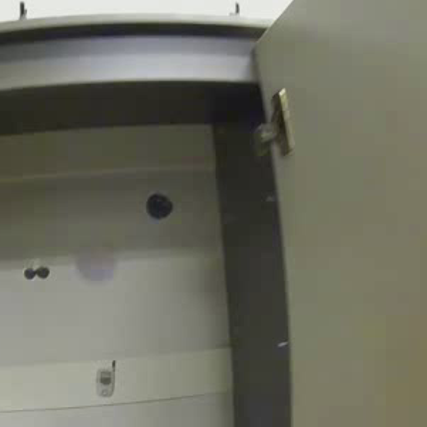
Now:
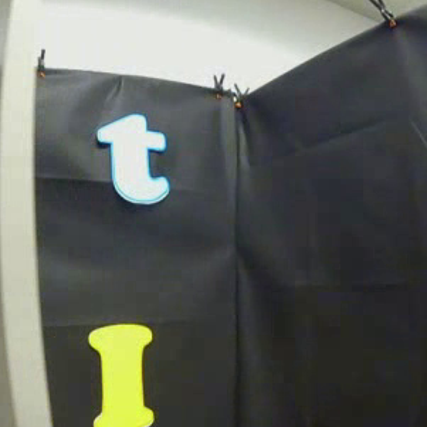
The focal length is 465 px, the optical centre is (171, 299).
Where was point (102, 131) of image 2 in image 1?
hidden
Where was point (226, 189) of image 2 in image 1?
out of view
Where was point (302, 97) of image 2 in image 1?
out of view
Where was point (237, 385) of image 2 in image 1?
out of view
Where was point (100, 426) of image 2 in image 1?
hidden
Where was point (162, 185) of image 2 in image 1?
hidden
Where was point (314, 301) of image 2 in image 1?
out of view
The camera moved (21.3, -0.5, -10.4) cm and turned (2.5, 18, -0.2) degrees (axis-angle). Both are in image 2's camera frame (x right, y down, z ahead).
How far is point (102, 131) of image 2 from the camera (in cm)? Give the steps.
Same point in image 1: hidden, so can't triangulate
Estimated depth ≈ 117.8 cm
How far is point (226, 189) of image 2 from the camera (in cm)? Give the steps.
Same point in image 1: out of view, so can't triangulate
Estimated depth ≈ 134.7 cm
